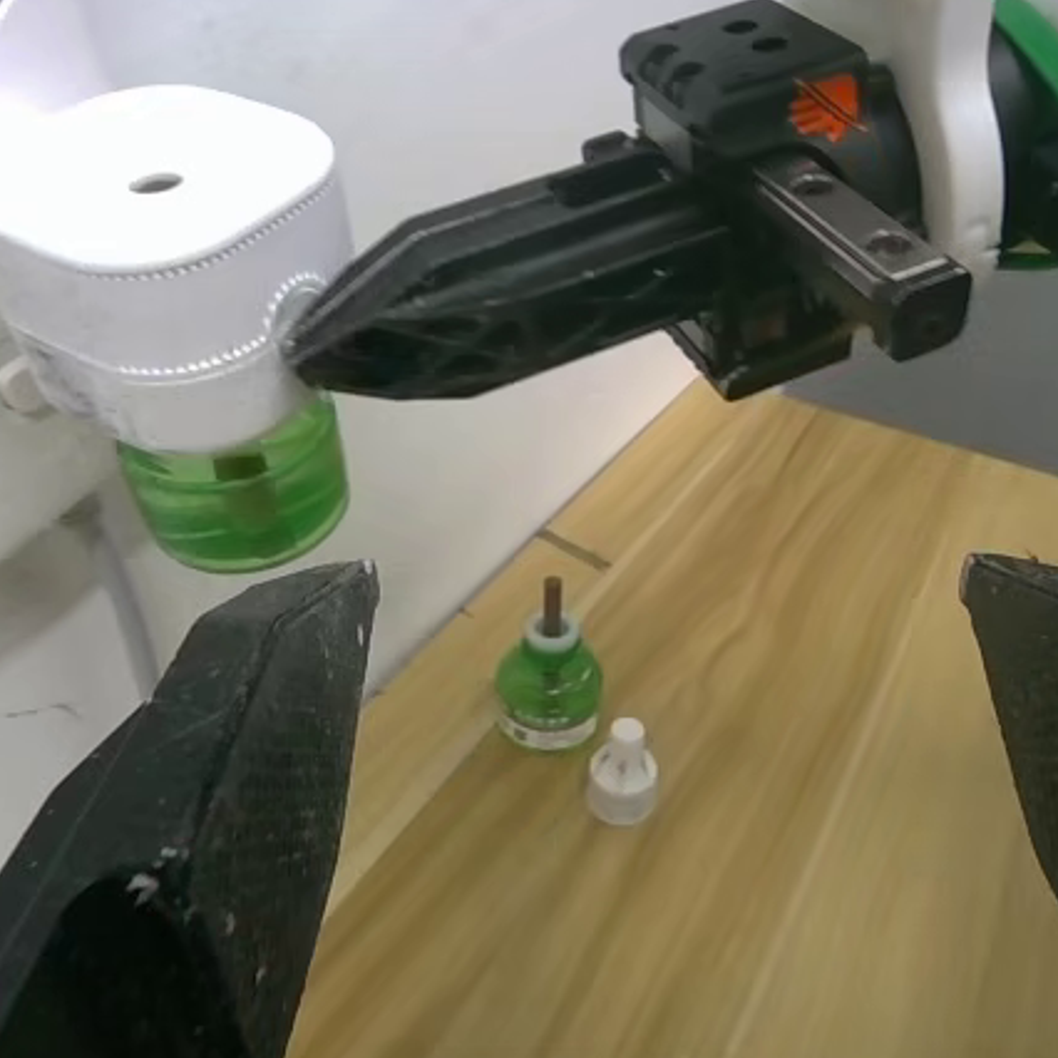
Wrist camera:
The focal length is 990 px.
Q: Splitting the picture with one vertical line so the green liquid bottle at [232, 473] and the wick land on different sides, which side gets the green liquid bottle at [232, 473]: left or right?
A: left
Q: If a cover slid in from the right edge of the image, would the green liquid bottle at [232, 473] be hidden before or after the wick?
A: after
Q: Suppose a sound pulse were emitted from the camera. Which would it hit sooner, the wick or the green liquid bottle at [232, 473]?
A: the green liquid bottle
